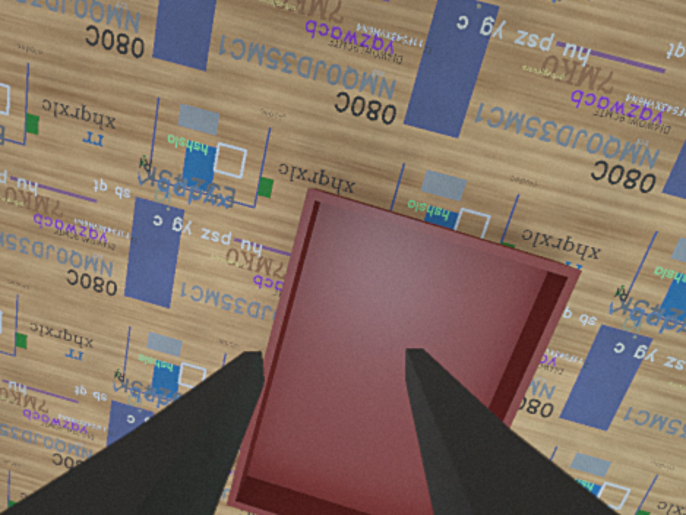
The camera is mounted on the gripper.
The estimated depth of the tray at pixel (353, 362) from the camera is 28.2 centimetres.
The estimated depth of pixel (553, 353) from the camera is 26.6 centimetres.
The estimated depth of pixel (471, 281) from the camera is 25.8 centimetres.
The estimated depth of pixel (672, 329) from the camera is 25.2 centimetres.
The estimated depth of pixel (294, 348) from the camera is 28.5 centimetres.
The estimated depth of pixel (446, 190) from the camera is 25.0 centimetres.
